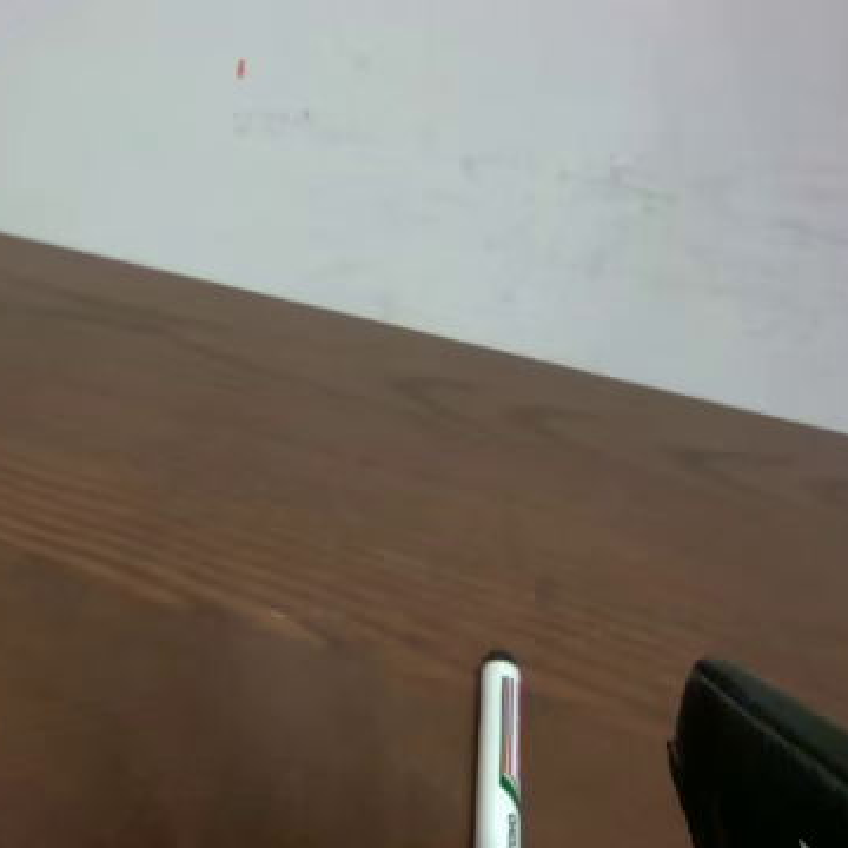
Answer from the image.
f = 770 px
You point straight at the marker at pixel (500, 811) after moving 63 millimetres to the right and 156 millimetres down.
The forward offset of the marker at pixel (500, 811) from the gripper's fingertips along the gripper's axis is 101 millimetres.
